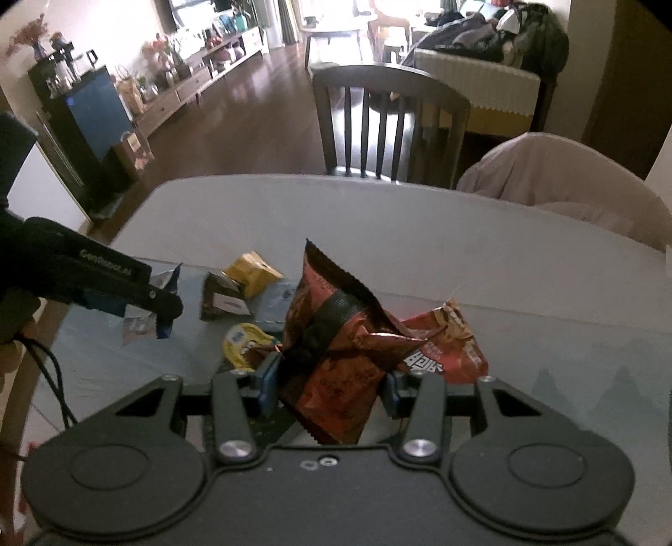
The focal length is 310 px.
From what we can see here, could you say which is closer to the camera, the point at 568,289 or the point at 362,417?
the point at 362,417

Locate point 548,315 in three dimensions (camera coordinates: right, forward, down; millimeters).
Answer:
(253, 298, 35)

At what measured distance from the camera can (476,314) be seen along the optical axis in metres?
0.311

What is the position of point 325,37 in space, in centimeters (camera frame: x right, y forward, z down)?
(-4.1, 241.3, -247.3)

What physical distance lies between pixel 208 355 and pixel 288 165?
1.620m

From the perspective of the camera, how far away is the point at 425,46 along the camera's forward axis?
1.328m

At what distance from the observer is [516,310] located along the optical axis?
30.7 centimetres

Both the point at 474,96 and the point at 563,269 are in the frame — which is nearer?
the point at 563,269

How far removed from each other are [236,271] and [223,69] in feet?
10.965

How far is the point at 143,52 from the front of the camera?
1.851 m

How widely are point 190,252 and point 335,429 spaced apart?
355mm

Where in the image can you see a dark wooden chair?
(387,122)

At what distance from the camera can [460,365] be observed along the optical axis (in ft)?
0.828

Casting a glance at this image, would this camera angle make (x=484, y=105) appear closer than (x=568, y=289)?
No

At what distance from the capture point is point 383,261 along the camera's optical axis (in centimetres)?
36.0

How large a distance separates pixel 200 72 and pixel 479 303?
314.8cm

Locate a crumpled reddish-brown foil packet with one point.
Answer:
(336, 357)

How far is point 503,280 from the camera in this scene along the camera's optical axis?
1.080ft

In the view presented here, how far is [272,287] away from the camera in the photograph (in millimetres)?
345

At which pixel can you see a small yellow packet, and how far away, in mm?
[241,342], 309 mm
